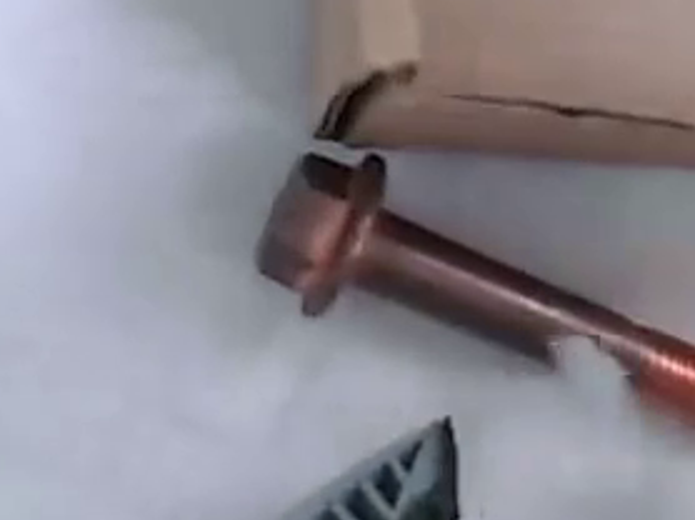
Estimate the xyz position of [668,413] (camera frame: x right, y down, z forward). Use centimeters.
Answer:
(4.3, 2.1, 14.8)

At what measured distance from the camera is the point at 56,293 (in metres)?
0.14

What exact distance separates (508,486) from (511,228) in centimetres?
3.5

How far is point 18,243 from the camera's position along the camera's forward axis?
14.1 centimetres

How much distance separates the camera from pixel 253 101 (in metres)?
0.15

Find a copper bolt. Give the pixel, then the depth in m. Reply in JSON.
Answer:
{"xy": [523, 303], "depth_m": 0.142}

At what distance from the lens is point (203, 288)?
0.474 ft

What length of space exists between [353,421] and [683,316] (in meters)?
0.05

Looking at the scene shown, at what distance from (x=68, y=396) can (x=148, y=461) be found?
1.2 cm

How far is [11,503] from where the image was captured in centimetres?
14.0

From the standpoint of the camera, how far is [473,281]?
0.14 meters

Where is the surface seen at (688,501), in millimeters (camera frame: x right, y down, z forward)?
(48, 34, 154)

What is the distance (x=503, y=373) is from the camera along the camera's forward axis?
15.0 centimetres

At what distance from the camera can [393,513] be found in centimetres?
11.2

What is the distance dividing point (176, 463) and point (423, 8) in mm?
66
